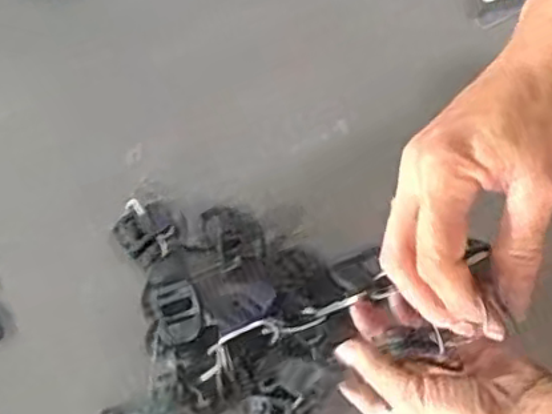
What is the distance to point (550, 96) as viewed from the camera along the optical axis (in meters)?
0.296

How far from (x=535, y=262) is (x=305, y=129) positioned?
0.276 meters

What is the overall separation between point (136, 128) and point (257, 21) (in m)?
0.112

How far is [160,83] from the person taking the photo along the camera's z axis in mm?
574

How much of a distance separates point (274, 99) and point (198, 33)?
0.072 metres

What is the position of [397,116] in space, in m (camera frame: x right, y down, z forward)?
(0.086, -0.063, 0.556)

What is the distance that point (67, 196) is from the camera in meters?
0.566

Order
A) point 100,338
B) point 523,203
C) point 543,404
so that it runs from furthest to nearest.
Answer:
point 100,338 > point 543,404 > point 523,203

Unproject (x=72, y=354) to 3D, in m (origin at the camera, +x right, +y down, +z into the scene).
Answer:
(-0.127, 0.095, 0.537)

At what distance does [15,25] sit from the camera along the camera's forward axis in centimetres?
60.4

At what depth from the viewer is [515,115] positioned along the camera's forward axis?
0.972 ft

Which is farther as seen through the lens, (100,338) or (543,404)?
(100,338)

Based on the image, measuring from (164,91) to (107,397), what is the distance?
207 millimetres

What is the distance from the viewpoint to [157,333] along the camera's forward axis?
523 mm

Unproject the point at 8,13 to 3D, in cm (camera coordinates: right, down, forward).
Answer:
(-18.1, -13.3, 60.7)

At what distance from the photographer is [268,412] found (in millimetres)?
498

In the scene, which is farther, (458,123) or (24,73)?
(24,73)

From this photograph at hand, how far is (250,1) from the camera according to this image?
0.586 meters

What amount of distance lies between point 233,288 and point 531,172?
269mm

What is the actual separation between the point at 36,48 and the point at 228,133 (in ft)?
0.481

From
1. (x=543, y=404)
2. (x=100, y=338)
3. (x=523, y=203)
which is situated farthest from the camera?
(x=100, y=338)

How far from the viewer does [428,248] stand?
0.306m

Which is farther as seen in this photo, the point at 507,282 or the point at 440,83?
the point at 440,83
